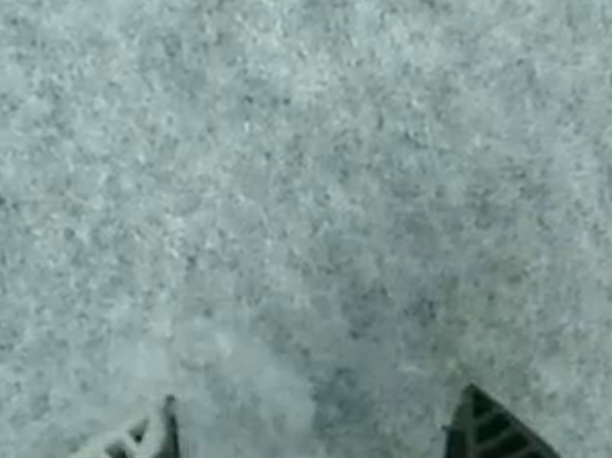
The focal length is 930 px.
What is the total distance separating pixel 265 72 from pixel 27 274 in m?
0.048

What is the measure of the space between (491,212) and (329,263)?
0.031 m

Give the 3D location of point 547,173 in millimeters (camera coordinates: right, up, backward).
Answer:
(42, 9, -163)

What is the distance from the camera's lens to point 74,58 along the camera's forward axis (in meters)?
0.136

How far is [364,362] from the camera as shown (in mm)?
146

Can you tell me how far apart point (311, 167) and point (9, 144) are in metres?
0.045

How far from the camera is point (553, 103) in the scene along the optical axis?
16.5 centimetres

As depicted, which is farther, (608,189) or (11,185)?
(608,189)

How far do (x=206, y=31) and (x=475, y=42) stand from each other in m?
0.047

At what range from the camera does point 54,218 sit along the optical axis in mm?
132

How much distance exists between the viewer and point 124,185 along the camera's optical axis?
13.6 cm

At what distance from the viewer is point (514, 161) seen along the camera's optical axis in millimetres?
161

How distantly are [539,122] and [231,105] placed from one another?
0.056 m

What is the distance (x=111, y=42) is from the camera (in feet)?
0.455

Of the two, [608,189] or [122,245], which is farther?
[608,189]

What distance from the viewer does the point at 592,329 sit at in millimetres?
162

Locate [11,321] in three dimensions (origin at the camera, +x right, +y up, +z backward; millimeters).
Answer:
(-41, -13, -128)

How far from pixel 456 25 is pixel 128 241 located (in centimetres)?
6.7

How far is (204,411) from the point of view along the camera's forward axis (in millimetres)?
135

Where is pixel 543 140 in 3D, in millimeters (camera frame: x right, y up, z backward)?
(41, 15, -164)
